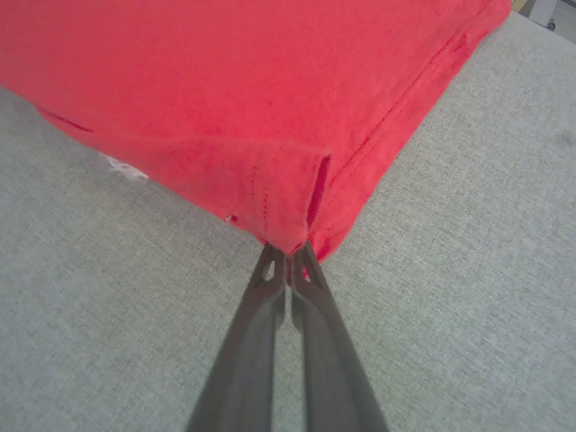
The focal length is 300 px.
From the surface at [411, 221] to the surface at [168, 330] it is 126 millimetres.
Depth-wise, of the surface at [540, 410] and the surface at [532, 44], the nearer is the surface at [540, 410].
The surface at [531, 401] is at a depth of 129 millimetres.
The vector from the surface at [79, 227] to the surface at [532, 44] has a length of 302 millimetres.
